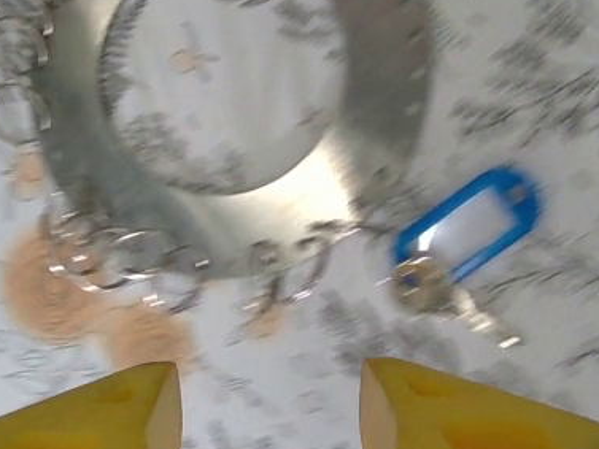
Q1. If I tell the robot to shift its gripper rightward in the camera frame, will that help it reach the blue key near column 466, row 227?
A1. yes

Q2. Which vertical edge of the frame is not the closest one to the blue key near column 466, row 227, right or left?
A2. left

